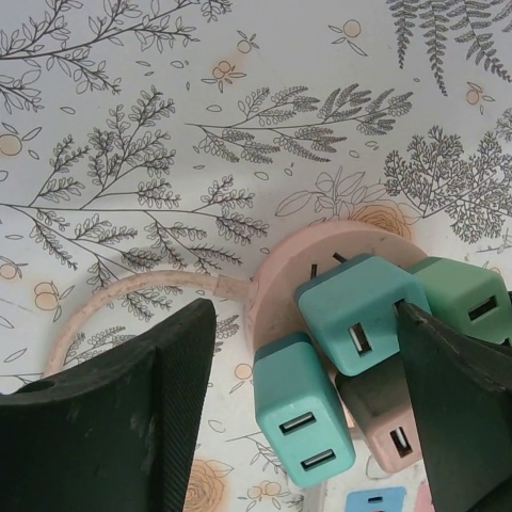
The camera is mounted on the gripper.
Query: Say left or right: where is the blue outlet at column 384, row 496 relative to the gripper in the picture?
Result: right
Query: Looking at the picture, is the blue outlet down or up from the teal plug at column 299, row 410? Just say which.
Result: down
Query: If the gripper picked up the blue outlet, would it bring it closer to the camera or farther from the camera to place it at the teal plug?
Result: closer
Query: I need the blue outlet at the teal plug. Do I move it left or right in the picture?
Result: left
